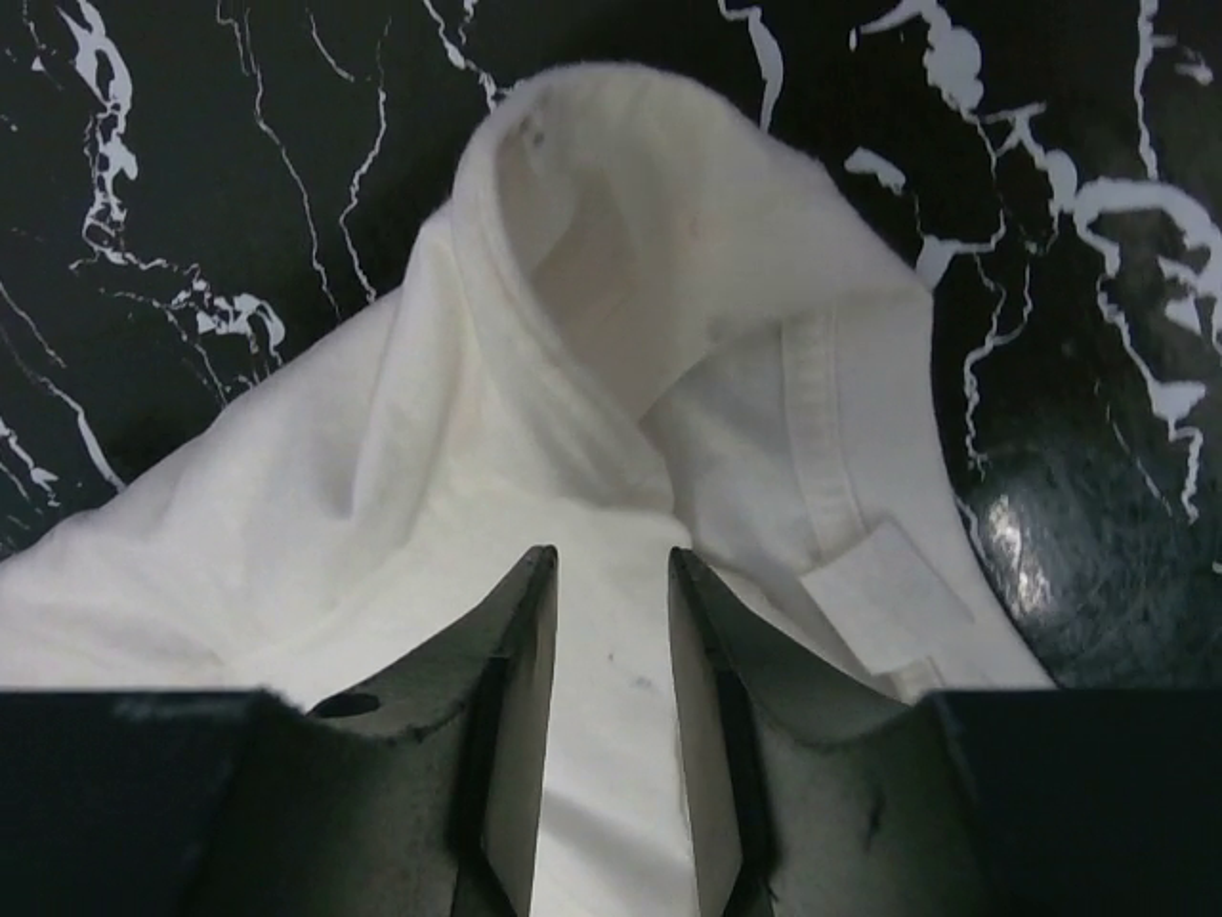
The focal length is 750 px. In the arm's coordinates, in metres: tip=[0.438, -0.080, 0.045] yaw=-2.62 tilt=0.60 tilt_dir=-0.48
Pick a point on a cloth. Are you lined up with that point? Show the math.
Cloth: pixel (646, 344)
Where the gripper would land, going straight down: (655, 506)
Gap right in the picture ≈ -0.003 m
Gap up in the picture ≈ 0.037 m
Picture right, in the arm's axes = (cos(yaw), sin(yaw)) = (cos(-2.62), sin(-2.62)) = (-0.867, -0.498)
Picture up, in the arm's axes = (-sin(yaw), cos(yaw)) = (0.498, -0.867)
Move = gap right × picture right + gap up × picture up = -0.003 × (-0.867, -0.498) + 0.037 × (0.498, -0.867) = (0.021, -0.031) m
Target = tip + move = (0.438, -0.080) + (0.021, -0.031) = (0.459, -0.111) m
Distance to move = √(0.021² + (-0.031)²) = 0.037 m
Lined up (within 0.02 m)? 0.037 ≥ 0.02, so no
